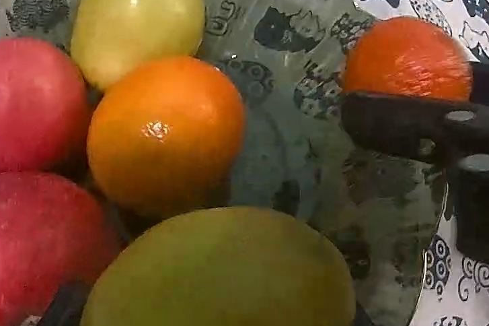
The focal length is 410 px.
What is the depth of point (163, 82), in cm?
14.4
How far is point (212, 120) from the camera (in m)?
0.150
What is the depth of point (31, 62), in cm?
14.7
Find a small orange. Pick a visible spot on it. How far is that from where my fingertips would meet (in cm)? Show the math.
Where the fingertips would meet: pixel (201, 288), depth ≈ 13.1 cm
Small orange: pixel (165, 129), depth ≈ 14.1 cm
Forward = object depth − fingertip depth = 14.1 − 13.1 = 1.0 cm
Right of the fingertips ≈ -1.2 cm
Down from the fingertips ≈ -5.2 cm
Total distance = √(forward² + right² + down²) = √(1.0² + (-1.2)² + (-5.2)²) = 5.4 cm
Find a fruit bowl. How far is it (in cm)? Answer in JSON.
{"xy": [281, 23], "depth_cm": 23.2}
